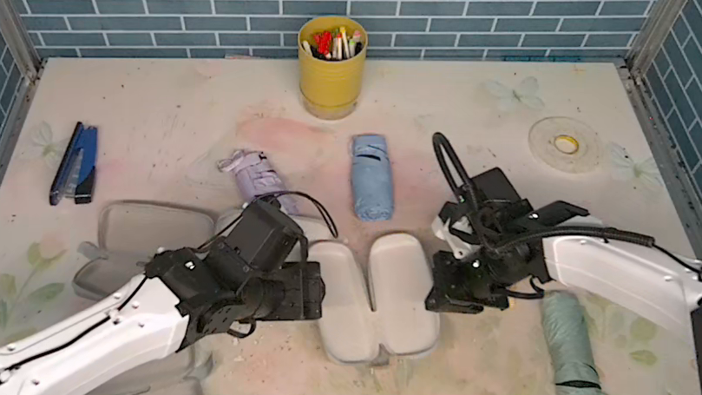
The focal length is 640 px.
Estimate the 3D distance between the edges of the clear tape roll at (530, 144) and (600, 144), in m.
0.119
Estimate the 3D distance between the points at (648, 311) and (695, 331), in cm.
6.6
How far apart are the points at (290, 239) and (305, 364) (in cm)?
30.5
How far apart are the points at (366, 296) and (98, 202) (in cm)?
45.7
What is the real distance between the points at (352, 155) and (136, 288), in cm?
59.2
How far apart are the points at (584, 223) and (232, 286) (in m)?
0.356
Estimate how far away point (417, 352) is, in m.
0.832
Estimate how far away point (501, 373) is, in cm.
86.6
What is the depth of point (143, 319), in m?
0.536
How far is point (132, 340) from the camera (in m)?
0.521
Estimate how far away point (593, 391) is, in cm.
82.0
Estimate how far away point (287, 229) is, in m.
0.649
